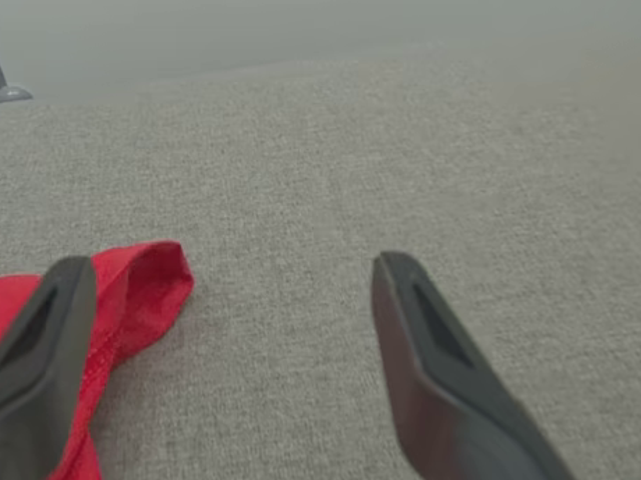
The range from the camera to the surface at (59, 34) is 633 millimeters.
The picture puts the surface at (257, 173) at a depth of 296 millimeters.
Seen from the camera, the surface at (89, 102) lies at a depth of 373 millimeters.
The surface at (272, 80) appears at a camera distance of 384 millimeters.
The segment joining the surface at (218, 479) and the surface at (126, 11) has a length of 547 millimeters.
Looking through the camera, the surface at (105, 448) is about 191 millimeters away.
The surface at (218, 479) has a depth from the camera of 186 millimeters.
